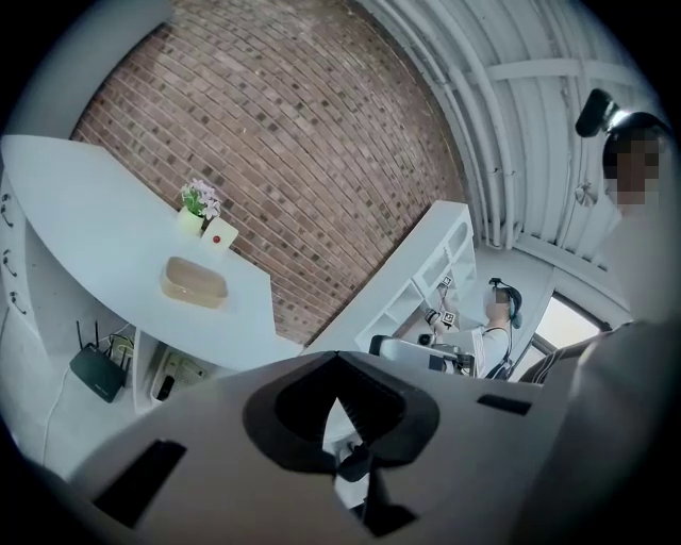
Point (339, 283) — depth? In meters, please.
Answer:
approx. 1.067 meters
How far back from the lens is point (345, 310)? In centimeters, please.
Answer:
approx. 107.3 centimeters
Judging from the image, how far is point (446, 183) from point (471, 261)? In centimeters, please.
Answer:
approx. 72.4 centimeters
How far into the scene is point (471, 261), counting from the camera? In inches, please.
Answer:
approx. 47.6 inches
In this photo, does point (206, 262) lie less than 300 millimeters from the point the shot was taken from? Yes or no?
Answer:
no
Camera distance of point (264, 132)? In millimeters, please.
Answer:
approx. 551 millimeters
